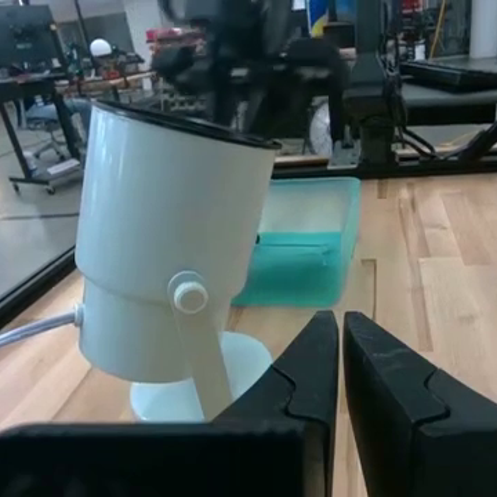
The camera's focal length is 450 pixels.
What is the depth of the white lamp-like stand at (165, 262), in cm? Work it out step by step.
Real size ≈ 9.5 cm
Endpoints: (76, 260), (248, 265)
Size in the image = √((248 - 76)² + (265 - 260)²) = 172 px
Distance from the camera = focal length × real size / size in the image = 450 × 9.5 / 172 = 24.9 cm
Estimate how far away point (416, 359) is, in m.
0.08
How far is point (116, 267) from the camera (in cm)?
23.2
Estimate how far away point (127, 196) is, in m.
0.23
